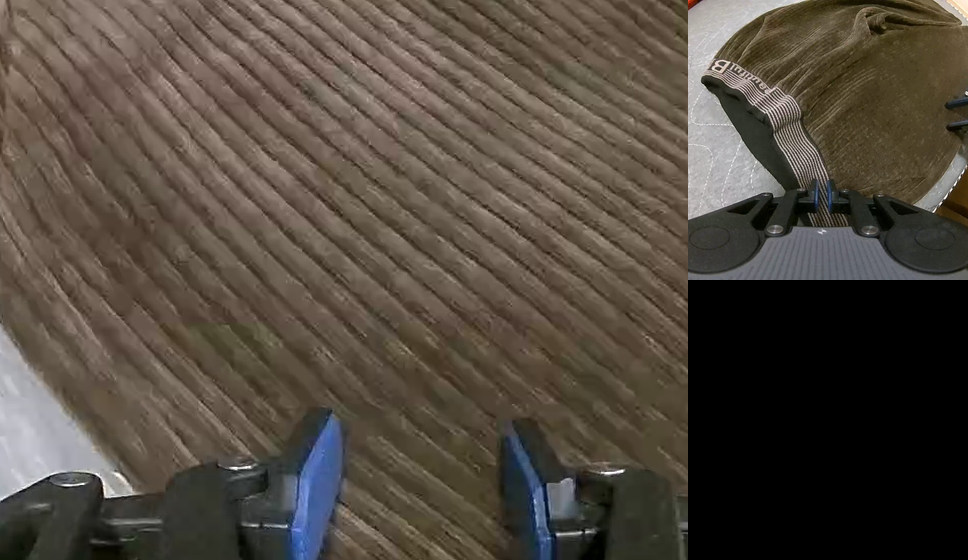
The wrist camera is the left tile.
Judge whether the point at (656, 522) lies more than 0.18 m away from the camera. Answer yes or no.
No
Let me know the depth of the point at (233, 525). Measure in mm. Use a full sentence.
The camera sees the point at (233, 525) at a depth of 87 mm.
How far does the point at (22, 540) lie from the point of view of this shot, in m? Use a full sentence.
From the viewpoint of this photo, the point at (22, 540) is 0.084 m away.
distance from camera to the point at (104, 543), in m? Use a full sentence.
In camera coordinates, the point at (104, 543) has a depth of 0.091 m.
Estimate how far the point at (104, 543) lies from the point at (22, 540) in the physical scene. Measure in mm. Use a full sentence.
Taking depth into account, the point at (22, 540) and the point at (104, 543) are 11 mm apart.
